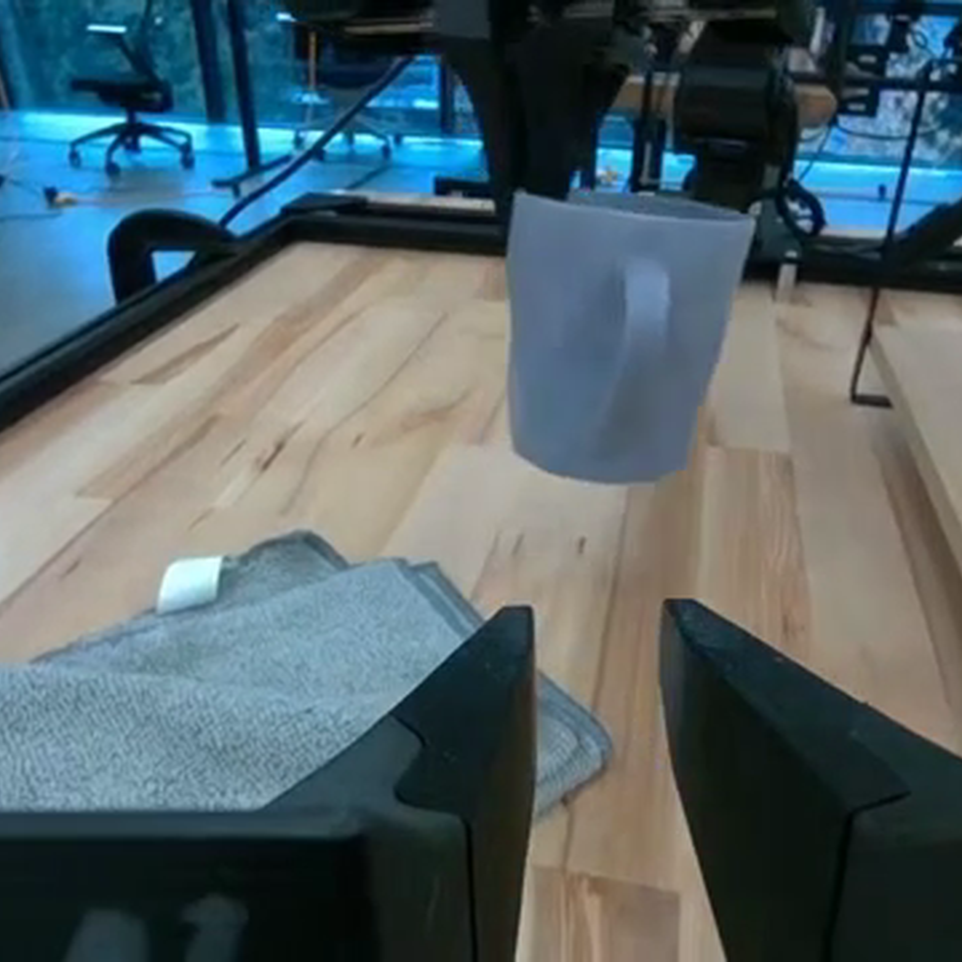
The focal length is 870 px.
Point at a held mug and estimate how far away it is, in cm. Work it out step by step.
Position in the image: (586, 348)
Endpoints: (515, 333), (720, 344)
Size in the image = √((720 - 515)² + (344 - 333)²) = 205 px
Physical size ≈ 7.3 cm
Distance = focal length × physical size / size in the image = 870 × 7.3 / 205 = 31.0 cm
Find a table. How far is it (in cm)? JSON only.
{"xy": [372, 428], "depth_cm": 46.5}
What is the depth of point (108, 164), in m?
4.57
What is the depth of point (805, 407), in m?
0.50
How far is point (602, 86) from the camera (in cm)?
31.9
